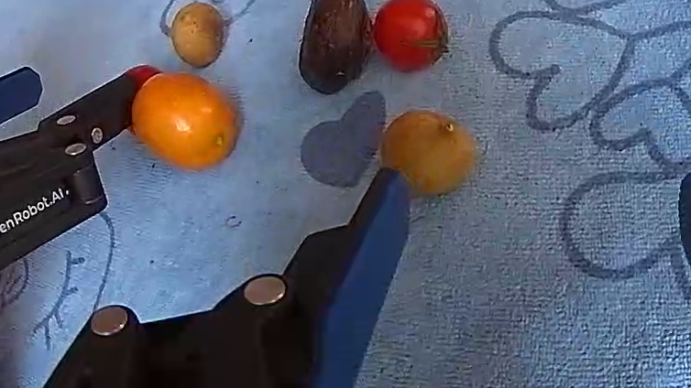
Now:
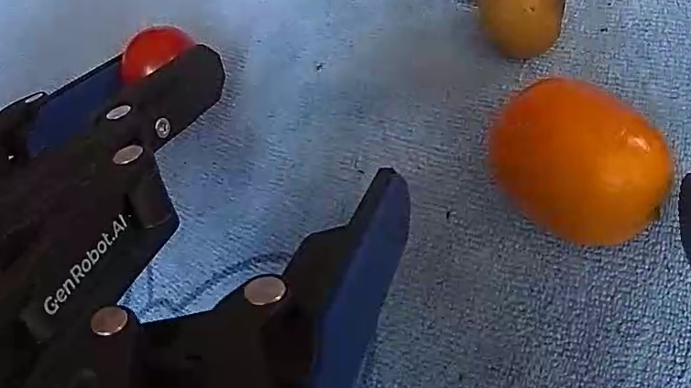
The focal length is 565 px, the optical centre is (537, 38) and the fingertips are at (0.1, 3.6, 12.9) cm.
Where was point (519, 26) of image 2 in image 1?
[186, 46]
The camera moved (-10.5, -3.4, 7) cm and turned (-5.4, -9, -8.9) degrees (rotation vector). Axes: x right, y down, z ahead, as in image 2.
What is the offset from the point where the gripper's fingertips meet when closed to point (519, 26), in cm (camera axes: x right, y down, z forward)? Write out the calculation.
Match in image 1: (186, 46)
Lens distortion: too large to triangulate
Depth by eye: about 15.0 cm
Right of the camera = (x - centre x) * depth / focal length = (519 - 537) * 15.0 / 565 = -0.5 cm
Down from the camera = (y - centre y) * depth / focal length = (26 - 38) * 15.0 / 565 = -0.3 cm
Offset = (right, down, depth) - fingertips = (-0.5, -0.3, 15.0) - (0.1, 3.6, 12.9) = (-0.6, -3.9, 2.1) cm
Between the fingers? no
